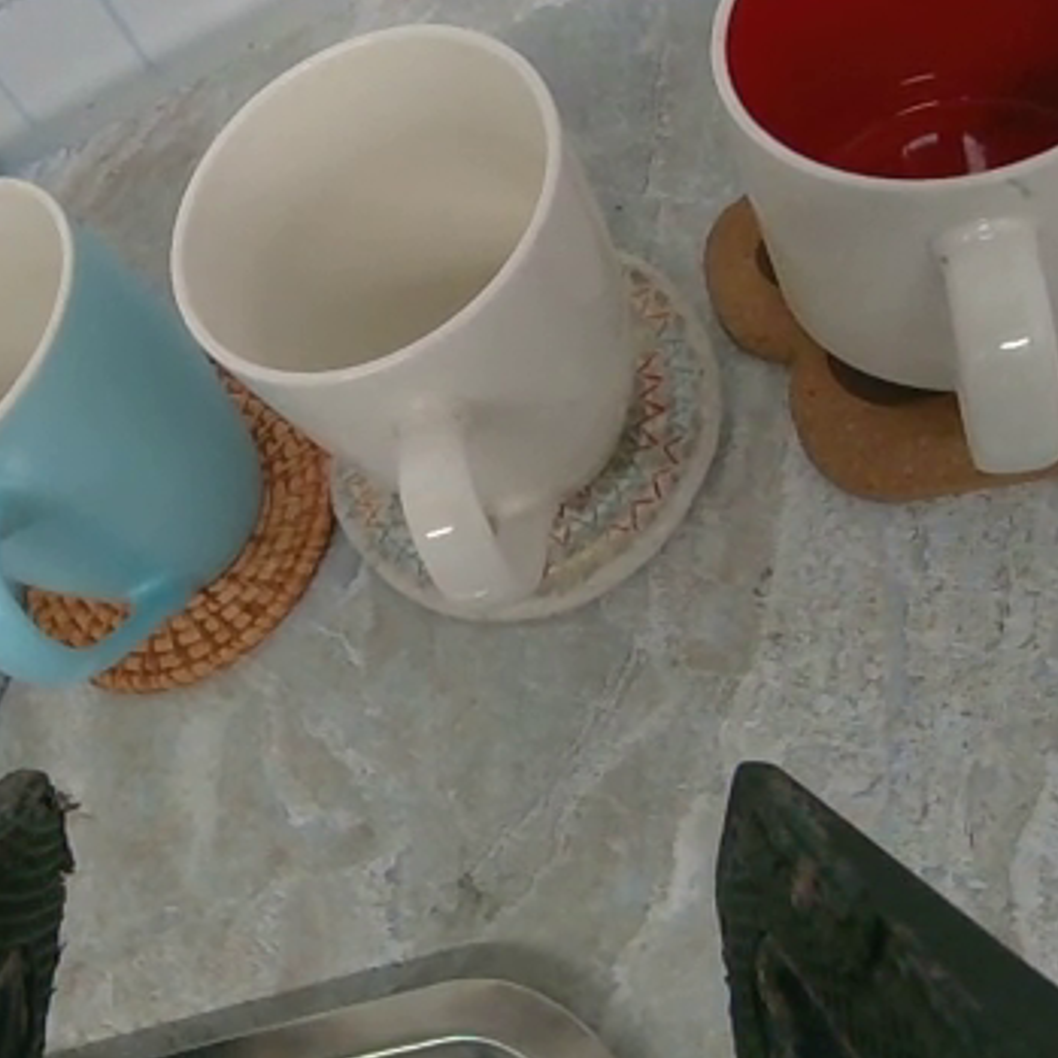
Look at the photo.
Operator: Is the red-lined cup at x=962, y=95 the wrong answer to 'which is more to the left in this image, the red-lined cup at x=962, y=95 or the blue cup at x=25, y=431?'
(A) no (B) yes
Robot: B
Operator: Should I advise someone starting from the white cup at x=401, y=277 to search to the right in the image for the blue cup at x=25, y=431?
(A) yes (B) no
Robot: B
